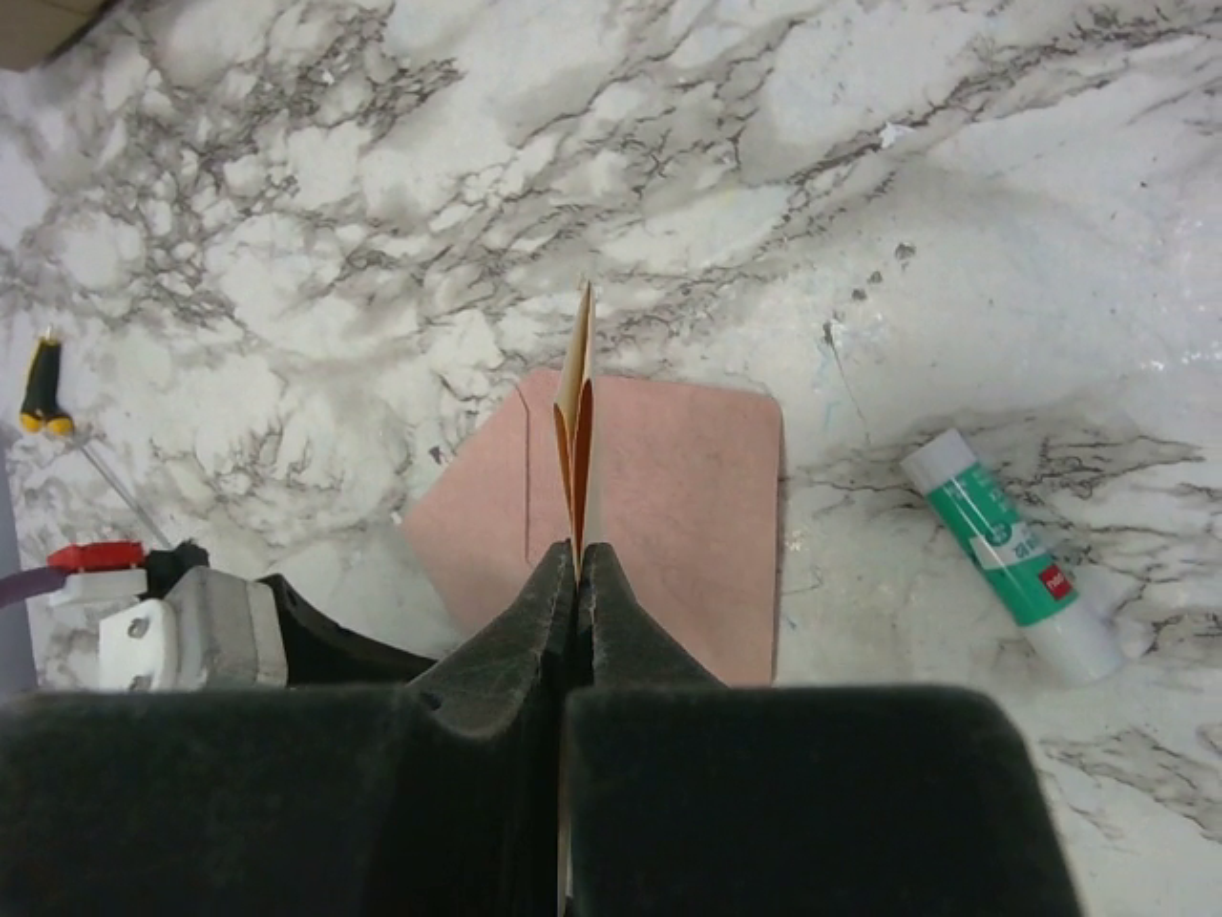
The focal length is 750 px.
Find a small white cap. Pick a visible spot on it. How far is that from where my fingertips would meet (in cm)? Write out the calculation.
Where the fingertips would meet: at (587, 562), depth ≈ 14.9 cm
Small white cap: at (944, 457), depth ≈ 22.4 cm
Ahead = object depth - fingertip depth = 22.4 - 14.9 = 7.5 cm
Right of the fingertips ≈ 10.4 cm
Down from the fingertips ≈ -2.1 cm
Distance = sqrt(ahead^2 + right^2 + down^2) = sqrt(7.5^2 + 10.4^2 + (-2.1)^2) = 13.0 cm
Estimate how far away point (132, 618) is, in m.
0.201
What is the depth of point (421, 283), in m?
0.353
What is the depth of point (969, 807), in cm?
3.1
